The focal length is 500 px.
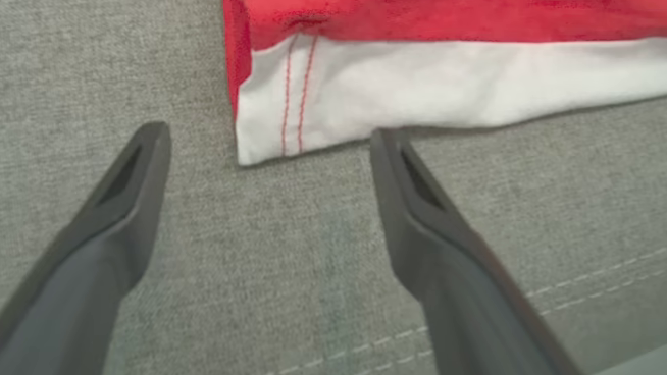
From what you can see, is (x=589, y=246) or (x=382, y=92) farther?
(x=589, y=246)

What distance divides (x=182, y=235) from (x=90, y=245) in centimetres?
4.4

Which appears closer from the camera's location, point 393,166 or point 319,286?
point 393,166

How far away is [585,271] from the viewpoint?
15.6cm

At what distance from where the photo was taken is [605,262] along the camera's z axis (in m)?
0.159

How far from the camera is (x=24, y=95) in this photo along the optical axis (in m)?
0.107

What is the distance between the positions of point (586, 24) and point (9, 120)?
0.525 ft

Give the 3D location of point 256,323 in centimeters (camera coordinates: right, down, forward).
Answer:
(-1.8, 3.0, 11.6)

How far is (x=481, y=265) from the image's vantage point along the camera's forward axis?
78 millimetres

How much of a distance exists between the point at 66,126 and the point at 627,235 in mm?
159

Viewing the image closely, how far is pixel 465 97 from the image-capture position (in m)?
0.138

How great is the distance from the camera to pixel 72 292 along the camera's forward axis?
0.064m

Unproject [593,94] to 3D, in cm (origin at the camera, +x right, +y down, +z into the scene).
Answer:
(7.7, -2.8, 15.8)

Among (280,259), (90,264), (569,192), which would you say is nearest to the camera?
(90,264)

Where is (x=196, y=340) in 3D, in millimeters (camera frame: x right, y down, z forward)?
(-30, 33, 110)

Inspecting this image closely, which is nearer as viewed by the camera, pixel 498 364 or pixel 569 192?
pixel 498 364

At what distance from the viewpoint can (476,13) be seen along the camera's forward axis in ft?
0.443

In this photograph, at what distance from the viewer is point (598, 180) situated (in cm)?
15.7

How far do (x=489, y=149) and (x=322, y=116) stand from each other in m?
0.052

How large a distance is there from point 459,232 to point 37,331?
0.201 ft

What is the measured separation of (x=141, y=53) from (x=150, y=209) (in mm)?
55

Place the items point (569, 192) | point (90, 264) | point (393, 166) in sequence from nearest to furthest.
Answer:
point (90, 264)
point (393, 166)
point (569, 192)

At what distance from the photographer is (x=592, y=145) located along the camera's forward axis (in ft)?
0.519
